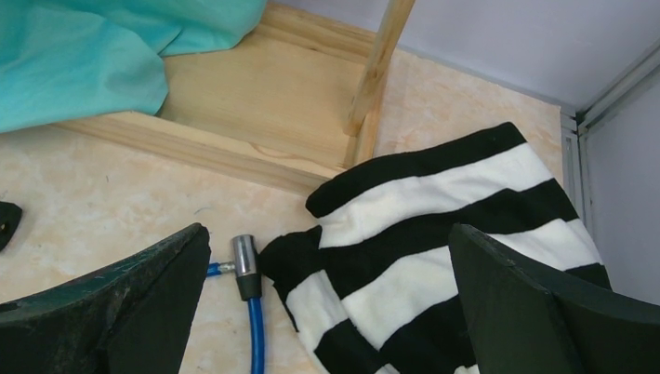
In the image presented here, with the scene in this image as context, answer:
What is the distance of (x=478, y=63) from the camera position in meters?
0.607

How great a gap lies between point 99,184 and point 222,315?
0.618 feet

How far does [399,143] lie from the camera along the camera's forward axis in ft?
1.684

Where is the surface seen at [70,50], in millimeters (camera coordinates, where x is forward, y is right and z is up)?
(421, -271, 142)

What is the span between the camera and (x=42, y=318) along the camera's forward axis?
0.067 m

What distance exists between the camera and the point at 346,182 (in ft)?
1.328

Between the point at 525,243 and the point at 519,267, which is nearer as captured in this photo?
the point at 519,267

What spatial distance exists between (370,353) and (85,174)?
1.104ft

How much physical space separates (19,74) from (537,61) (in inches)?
25.37

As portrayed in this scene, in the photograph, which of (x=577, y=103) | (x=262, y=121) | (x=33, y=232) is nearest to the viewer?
(x=33, y=232)

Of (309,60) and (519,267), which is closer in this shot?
(519,267)

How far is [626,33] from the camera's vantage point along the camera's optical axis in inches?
20.17

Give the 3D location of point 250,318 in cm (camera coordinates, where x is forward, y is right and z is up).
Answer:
(37.5, -7.2, -12.1)

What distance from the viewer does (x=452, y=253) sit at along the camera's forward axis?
14.7 cm

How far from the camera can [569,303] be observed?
74 millimetres

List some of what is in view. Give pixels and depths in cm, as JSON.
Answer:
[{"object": "black-and-white striped cloth", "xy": [432, 229], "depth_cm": 41.8}]

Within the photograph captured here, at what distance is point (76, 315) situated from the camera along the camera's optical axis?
0.243 feet

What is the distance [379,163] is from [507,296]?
1.072 ft
